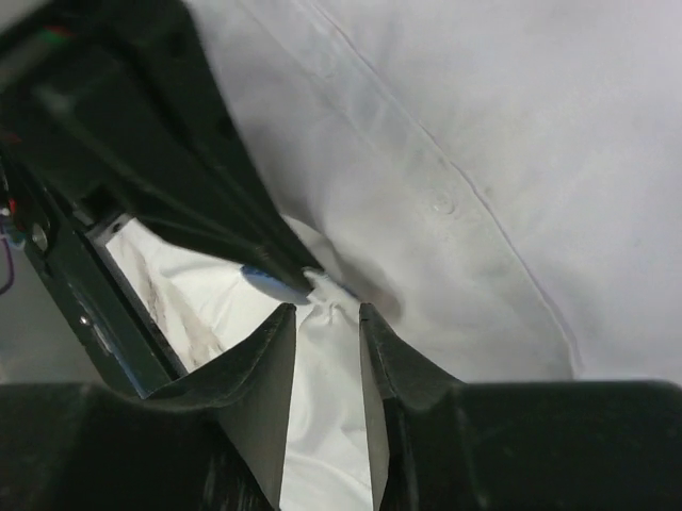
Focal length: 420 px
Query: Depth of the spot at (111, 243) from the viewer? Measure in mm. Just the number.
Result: 374
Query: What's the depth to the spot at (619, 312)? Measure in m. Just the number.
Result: 0.135
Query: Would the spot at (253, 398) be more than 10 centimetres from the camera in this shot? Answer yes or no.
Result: no
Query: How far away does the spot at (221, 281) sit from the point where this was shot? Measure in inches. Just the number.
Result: 10.8
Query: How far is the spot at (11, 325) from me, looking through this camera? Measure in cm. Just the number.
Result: 61.1
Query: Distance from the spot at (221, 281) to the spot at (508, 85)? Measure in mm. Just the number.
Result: 202
